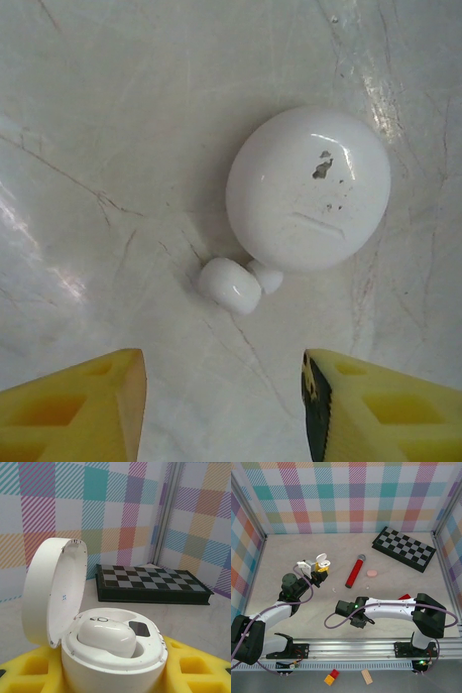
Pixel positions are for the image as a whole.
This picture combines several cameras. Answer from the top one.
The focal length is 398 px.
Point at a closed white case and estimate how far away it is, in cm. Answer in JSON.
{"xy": [308, 189], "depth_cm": 10.4}
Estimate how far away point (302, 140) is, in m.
0.10
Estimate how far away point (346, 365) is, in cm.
7.9
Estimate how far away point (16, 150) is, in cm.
10.0
